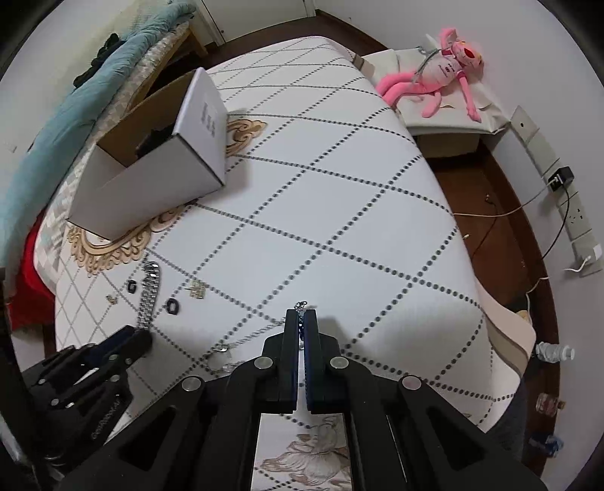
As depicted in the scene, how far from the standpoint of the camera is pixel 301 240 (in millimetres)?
156

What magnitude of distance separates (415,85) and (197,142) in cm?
63.7

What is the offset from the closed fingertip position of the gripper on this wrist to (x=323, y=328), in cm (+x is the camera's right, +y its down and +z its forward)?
(1.3, 0.7, 0.7)

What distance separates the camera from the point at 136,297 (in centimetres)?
17.7

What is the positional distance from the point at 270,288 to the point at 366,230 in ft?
0.24

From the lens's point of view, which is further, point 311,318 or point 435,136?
point 435,136

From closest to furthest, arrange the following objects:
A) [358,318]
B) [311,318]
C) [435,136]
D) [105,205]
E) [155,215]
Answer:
[311,318] < [358,318] < [105,205] < [155,215] < [435,136]

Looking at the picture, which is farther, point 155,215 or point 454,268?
point 155,215

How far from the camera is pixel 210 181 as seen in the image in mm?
173

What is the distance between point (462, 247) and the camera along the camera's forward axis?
0.421 feet

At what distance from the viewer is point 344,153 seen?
0.17 meters

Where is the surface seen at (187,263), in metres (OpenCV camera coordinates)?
(-0.091, 0.006, 0.172)

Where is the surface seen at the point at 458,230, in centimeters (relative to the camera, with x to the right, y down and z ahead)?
(10.8, -1.8, 13.3)

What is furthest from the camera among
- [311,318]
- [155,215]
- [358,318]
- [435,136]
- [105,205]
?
[435,136]

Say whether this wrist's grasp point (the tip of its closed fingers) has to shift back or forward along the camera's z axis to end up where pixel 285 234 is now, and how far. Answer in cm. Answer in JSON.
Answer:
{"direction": "forward", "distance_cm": 3.0}

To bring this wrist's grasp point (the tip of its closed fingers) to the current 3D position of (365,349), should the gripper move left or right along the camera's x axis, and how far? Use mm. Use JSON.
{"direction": "right", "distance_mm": 37}

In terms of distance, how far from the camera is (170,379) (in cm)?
14.8

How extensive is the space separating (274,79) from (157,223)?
216mm

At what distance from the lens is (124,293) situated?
183 mm

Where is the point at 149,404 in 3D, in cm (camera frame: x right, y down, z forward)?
(-13.5, 13.2, 14.4)

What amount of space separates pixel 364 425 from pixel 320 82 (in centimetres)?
28.1

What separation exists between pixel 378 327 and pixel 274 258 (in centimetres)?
8.1

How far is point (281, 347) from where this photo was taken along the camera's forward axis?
9.1 centimetres

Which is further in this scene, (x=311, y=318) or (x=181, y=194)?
(x=181, y=194)

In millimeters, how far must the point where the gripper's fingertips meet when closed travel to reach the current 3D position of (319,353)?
43

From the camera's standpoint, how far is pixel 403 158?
0.506 feet

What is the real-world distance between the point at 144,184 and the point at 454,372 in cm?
25.9
